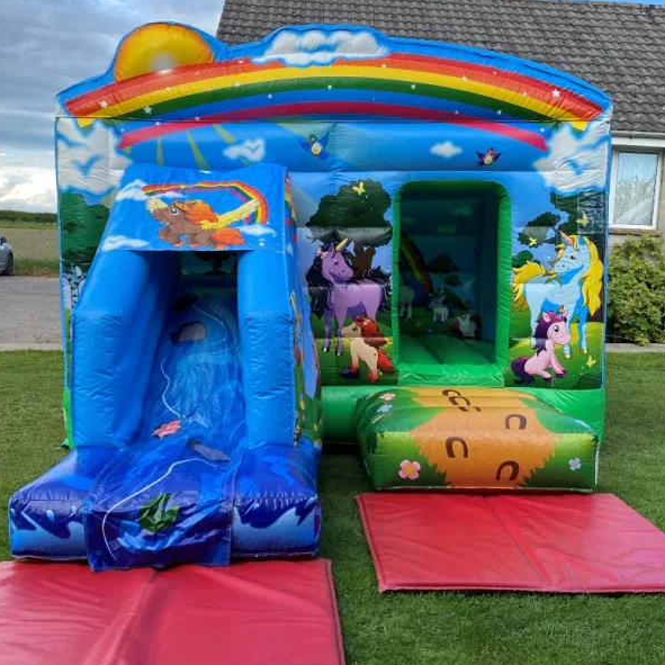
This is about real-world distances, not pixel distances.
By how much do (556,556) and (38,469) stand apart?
289cm

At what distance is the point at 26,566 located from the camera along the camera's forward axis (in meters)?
2.91

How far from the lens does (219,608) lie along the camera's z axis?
2583mm

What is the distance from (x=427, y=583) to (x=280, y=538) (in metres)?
0.61

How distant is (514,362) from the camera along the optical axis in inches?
180

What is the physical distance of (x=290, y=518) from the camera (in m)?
2.89

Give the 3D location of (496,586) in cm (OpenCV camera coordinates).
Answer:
(64, 100, 277)

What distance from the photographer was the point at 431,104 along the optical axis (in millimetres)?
4468

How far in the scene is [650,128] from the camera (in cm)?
911

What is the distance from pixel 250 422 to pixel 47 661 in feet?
4.67

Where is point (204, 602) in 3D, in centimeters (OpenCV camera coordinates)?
(-48, 100, 262)

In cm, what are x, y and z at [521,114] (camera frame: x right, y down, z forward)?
(120, -139, 449)

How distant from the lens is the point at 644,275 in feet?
30.0

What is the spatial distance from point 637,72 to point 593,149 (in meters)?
6.83

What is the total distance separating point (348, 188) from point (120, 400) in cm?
199

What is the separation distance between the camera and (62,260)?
176 inches

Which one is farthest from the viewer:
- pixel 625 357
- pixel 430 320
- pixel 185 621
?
pixel 625 357

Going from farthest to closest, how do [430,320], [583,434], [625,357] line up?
[625,357], [430,320], [583,434]

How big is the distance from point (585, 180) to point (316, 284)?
1.84 meters

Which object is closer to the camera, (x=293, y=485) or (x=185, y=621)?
(x=185, y=621)

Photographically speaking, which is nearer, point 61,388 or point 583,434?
point 583,434

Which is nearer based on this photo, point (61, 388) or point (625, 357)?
point (61, 388)

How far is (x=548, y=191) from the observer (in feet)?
14.8
